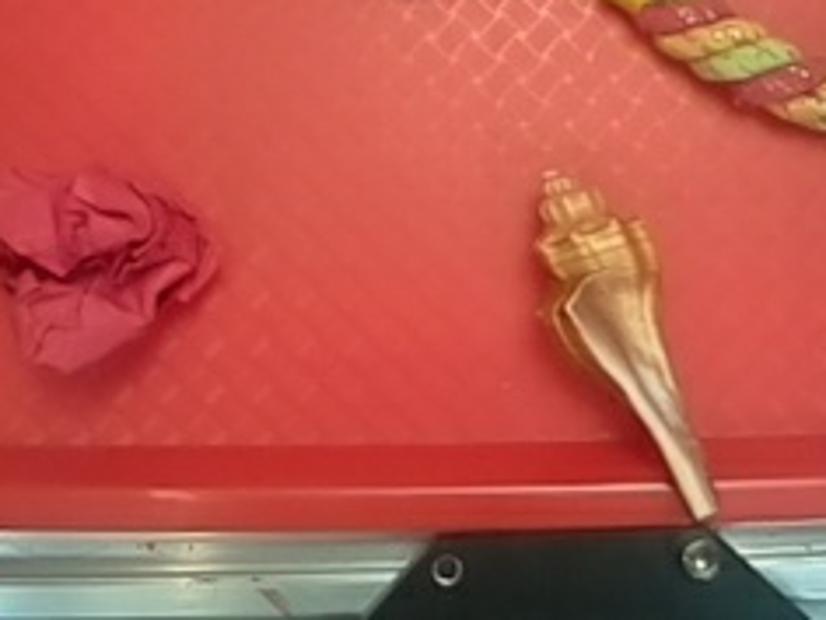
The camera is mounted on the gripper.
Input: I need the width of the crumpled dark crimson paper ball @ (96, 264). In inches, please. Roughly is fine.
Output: 2 inches
